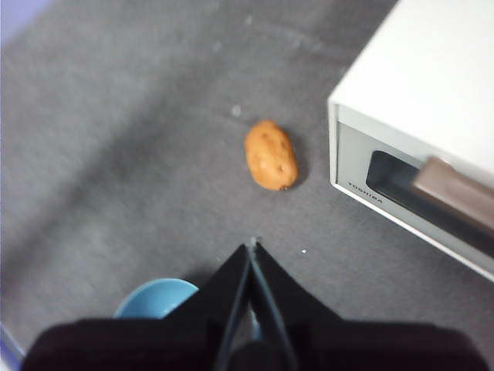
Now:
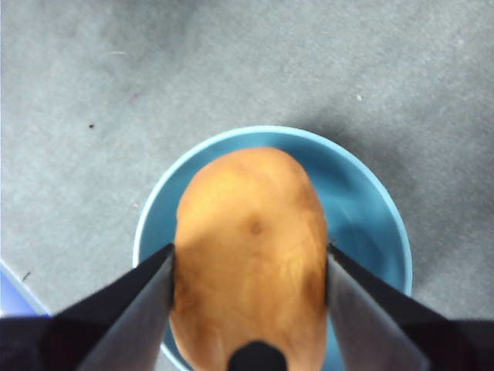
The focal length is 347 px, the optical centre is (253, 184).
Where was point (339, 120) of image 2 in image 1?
[206, 269]
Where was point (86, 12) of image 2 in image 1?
[93, 230]
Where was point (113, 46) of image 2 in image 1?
[105, 245]
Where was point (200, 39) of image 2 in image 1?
[145, 238]
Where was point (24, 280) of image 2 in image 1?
out of view
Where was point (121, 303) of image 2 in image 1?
on the gripper
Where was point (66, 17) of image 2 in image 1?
[83, 233]
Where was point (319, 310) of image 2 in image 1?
moved
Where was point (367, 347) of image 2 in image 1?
on the gripper
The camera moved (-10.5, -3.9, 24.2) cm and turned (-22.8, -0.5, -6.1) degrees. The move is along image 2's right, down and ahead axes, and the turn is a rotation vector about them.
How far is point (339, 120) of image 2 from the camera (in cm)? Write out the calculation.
Match in image 1: (206, 269)
Lens distortion: small
Corrected for the turn = (206, 269) rotated by (22.8, 0.5, 6.1) degrees = (208, 124)
Shift in x = 208 - 339 = -131 px
Pixels from centre = 208 - 253 = -45 px
Depth = (focal length · move right - pixels from centre · move ahead) / shift = (347 · (-10.5) - (-45) · 24.2) / (-131) = (-3643.5 - (-1089)) / (-131) = -2554.5 / (-131) = 19.5 cm
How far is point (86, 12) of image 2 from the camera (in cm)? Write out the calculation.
Match in image 1: (93, 230)
Lens distortion: small
Corrected for the turn = (93, 230) rotated by (22.8, 0.5, 6.1) degrees = (94, 72)
Shift in y = 72 - 12 = 60 px
Pixels from centre = 72 - 184 = -112 px
Depth = (focal length · move down - pixels from centre · move ahead) / shift = (347 · (-3.9) - (-112) · 24.2) / 60 = (-1353.3 - (-2710.4)) / 60 = 1357.1 / 60 = 22.6 cm
